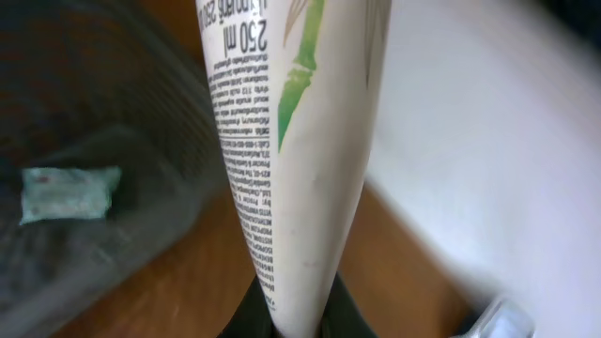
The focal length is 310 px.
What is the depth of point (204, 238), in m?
0.527
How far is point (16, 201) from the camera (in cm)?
43.4
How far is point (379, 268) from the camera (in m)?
0.603
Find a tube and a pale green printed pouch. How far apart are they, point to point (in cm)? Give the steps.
Tube: at (295, 50), depth ≈ 5.9 cm
Pale green printed pouch: at (66, 192), depth ≈ 43.3 cm
Offset across the image ≈ 34.2 cm
Depth offset = 43.3 − 5.9 = 37.4 cm
Total distance = √(offset across the image² + depth offset²) = √(34.2² + 37.4²) = 50.7 cm
